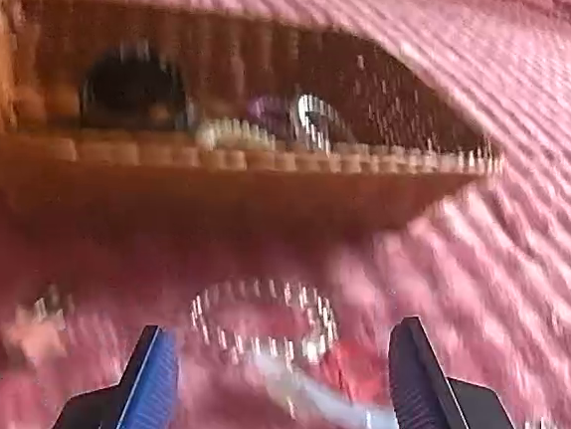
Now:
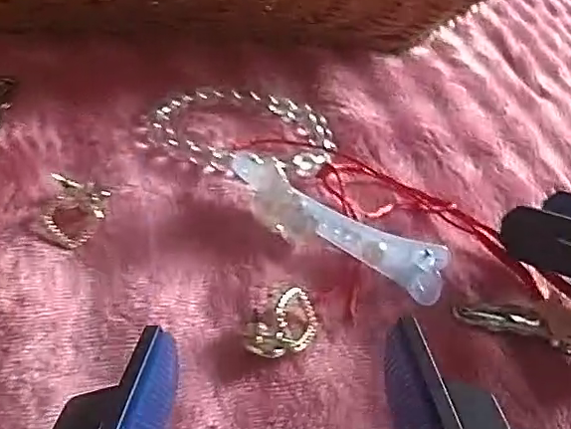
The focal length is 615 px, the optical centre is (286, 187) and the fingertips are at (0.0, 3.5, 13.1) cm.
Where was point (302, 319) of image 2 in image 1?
out of view
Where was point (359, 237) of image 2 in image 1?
[351, 411]
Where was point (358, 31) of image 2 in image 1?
[362, 220]
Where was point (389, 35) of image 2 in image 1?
[388, 223]
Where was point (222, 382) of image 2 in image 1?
out of view
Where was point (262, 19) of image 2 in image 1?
[280, 216]
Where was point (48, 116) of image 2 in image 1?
[106, 312]
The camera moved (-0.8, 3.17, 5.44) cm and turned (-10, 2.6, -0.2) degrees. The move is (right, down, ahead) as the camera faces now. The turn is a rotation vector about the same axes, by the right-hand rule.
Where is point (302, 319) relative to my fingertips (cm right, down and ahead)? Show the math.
Match in image 1: out of view, so can't triangulate
Depth by eye ≈ 16.5 cm
Right of the camera = (x - centre x) · depth / focal length = (302 - 286) · 16.5 / 615 = 0.4 cm
Down from the camera = (y - centre y) · depth / focal length = (319 - 187) · 16.5 / 615 = 3.5 cm
From the fingertips = (right, down, depth) - fingertips = (0.4, 3.5, 16.5) - (0.0, 3.5, 13.1) = (0.4, 0.0, 3.4) cm
Between the fingers? no
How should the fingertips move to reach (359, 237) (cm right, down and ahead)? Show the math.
Match in image 1: (351, 411)
Lens distortion: too large to triangulate
Depth by eye ≈ 18.3 cm
Right of the camera = (x - centre x) · depth / focal length = (359 - 286) · 18.3 / 615 = 2.2 cm
Down from the camera = (y - centre y) · depth / focal length = (237 - 187) · 18.3 / 615 = 1.5 cm
From the fingertips = (right, down, depth) - fingertips = (2.2, 1.5, 18.3) - (0.0, 3.5, 13.1) = (2.2, -2.0, 5.2) cm
Between the fingers? no
